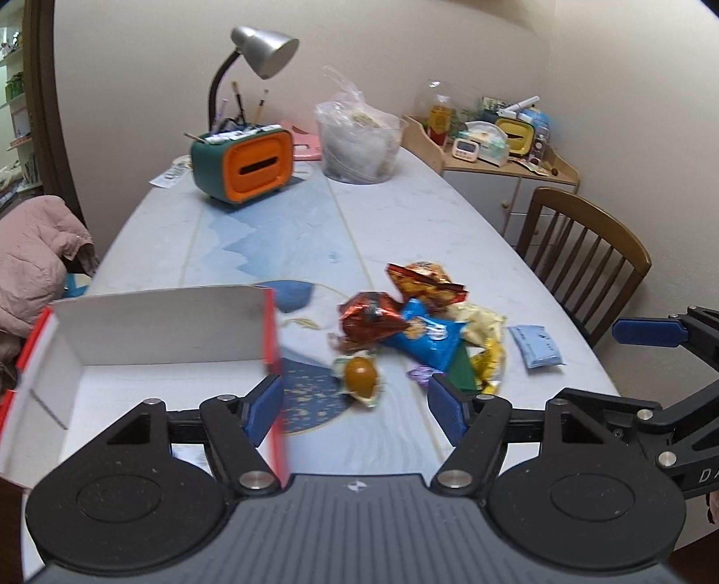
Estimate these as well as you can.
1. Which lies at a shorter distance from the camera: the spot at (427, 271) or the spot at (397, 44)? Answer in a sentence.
Of the two, the spot at (427, 271) and the spot at (397, 44), the one nearest the camera is the spot at (427, 271).
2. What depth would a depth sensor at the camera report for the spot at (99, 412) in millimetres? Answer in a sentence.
The spot at (99, 412) appears at a camera distance of 284 mm.
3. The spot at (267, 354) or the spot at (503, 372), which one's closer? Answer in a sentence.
Of the spot at (503, 372) and the spot at (267, 354), the camera is closer to the spot at (267, 354).
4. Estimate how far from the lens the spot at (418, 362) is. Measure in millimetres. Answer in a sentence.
The estimated depth of the spot at (418, 362) from the camera is 394 mm.
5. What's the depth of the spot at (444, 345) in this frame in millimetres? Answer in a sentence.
The spot at (444, 345) appears at a camera distance of 370 mm.
